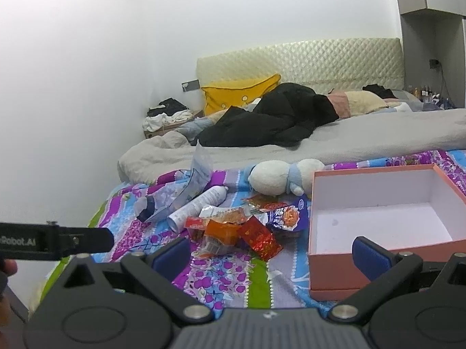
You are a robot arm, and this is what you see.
* **the red foil pack at (x=259, y=237) grip opening (centimetres):** 5.7
* **the box at (x=404, y=208) z-depth (centimetres):** 62.2
* **distance from camera to the red foil pack at (x=259, y=237) (centimetres):** 56.1
* **the red foil pack at (x=259, y=237) overall length (centimetres):** 10.3
